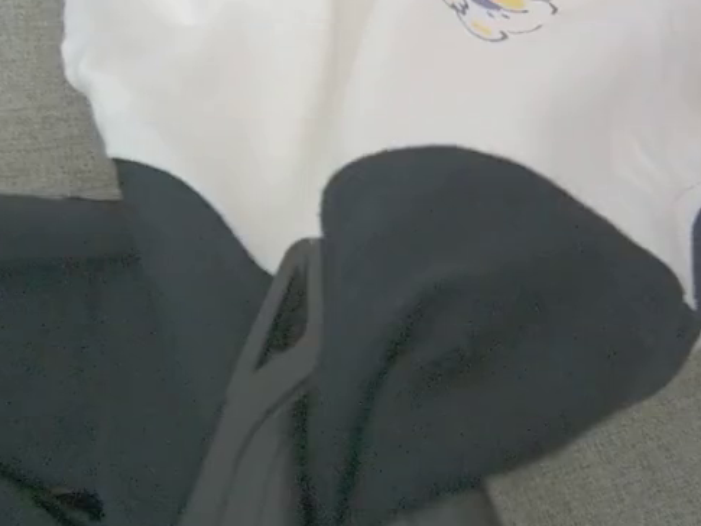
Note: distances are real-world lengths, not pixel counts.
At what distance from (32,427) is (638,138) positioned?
188 mm

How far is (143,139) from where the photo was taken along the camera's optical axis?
183 mm

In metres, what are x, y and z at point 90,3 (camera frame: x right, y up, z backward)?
(-0.077, 0.076, -0.202)

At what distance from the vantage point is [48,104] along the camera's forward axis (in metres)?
0.20

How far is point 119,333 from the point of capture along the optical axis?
176 millimetres

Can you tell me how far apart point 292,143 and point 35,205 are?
65 millimetres

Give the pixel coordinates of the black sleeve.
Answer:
(480,302)

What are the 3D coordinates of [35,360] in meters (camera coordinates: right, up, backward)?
(-0.073, -0.022, -0.171)

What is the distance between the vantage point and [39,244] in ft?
0.56

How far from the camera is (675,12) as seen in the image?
9.70 inches

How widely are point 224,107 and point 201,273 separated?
0.05 metres

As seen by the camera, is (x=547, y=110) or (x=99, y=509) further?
(x=547, y=110)

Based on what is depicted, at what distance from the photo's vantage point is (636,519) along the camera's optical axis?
0.19 meters

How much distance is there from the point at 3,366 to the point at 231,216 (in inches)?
2.43

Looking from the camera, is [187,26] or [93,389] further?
[187,26]

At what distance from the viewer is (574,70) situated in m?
0.21

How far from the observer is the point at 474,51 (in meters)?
0.20
